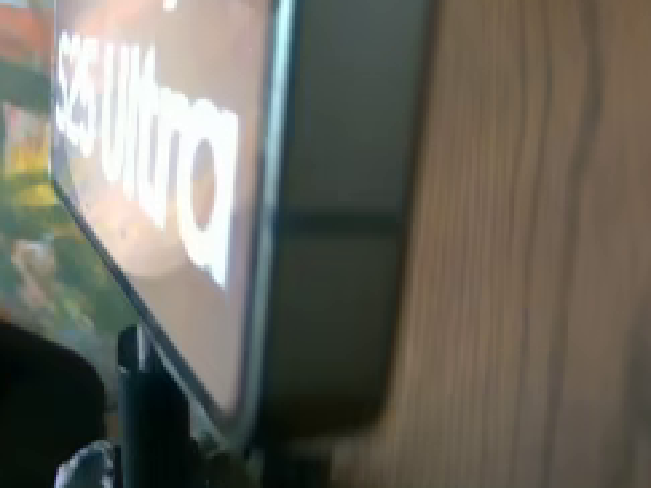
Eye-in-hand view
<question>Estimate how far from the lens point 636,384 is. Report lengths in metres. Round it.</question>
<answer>0.33 m</answer>
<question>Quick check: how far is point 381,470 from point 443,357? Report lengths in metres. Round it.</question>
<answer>0.06 m</answer>
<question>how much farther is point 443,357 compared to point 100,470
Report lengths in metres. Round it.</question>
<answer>0.32 m</answer>
